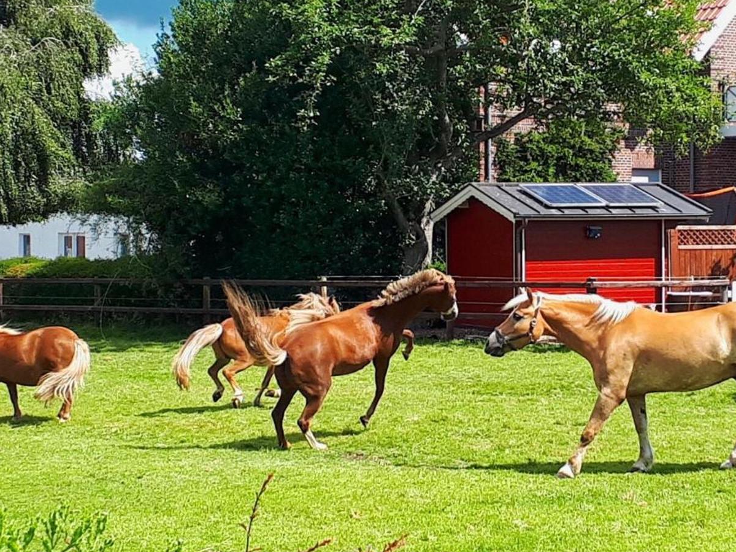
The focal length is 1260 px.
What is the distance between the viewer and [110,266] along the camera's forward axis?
27.3m

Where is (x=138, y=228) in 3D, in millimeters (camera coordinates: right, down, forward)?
(-4747, -993, 26355)

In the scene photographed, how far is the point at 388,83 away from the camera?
2338 centimetres

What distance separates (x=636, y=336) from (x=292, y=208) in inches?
606

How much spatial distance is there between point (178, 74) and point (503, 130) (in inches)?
259

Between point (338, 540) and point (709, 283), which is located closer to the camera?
point (338, 540)

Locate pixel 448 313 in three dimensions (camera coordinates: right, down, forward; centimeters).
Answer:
(81, 37, 1270)

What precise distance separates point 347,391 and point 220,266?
37.4ft

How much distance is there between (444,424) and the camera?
12.6 metres

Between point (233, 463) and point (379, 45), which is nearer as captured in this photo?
point (233, 463)

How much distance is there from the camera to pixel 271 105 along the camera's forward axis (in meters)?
24.6

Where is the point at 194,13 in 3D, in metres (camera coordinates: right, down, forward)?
(-3.55, -5.35, 25.68)

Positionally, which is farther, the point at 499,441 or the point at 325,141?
the point at 325,141

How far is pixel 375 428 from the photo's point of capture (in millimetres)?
12491

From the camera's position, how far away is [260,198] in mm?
25083

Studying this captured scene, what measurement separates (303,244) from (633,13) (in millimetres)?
7697

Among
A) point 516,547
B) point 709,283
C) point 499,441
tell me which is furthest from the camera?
point 709,283

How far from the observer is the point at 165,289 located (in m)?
25.8

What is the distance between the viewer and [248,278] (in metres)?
25.6

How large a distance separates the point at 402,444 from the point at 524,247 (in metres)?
11.4

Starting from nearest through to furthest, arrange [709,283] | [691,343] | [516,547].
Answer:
[516,547] → [691,343] → [709,283]

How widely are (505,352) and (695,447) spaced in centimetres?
193

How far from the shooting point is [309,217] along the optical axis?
80.4 feet
